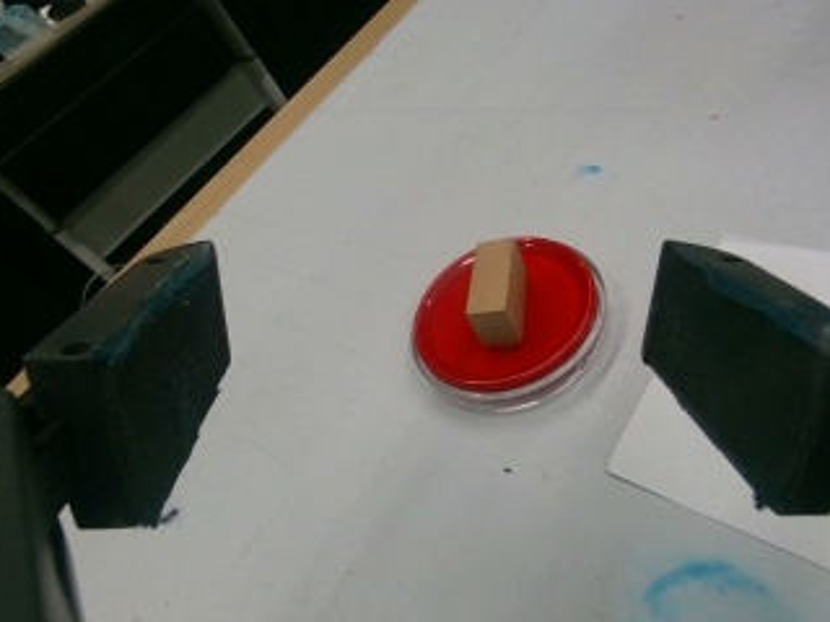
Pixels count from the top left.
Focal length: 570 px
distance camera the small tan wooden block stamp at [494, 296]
7.9 inches
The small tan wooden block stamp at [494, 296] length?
1.5 inches
